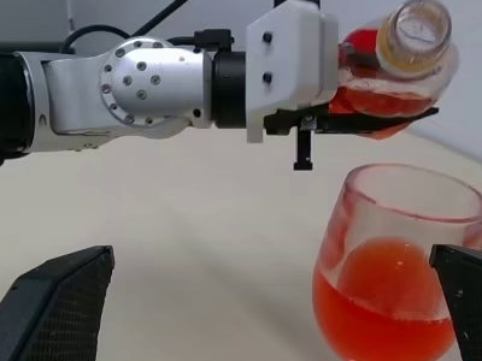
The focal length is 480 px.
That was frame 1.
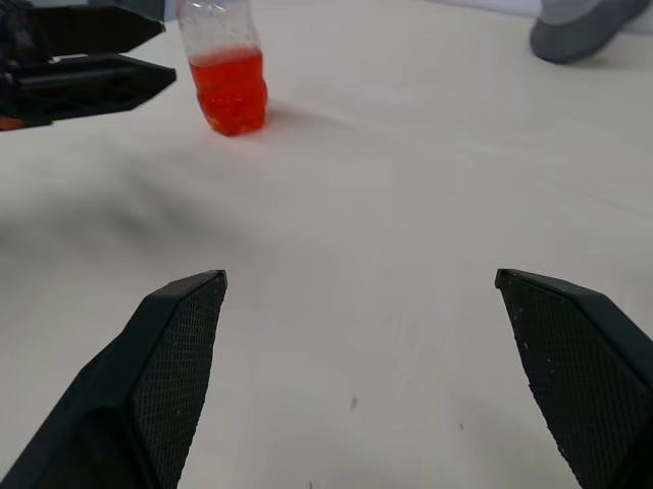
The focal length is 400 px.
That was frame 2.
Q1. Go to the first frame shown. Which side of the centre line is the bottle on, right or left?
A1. right

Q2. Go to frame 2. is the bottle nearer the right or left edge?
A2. left

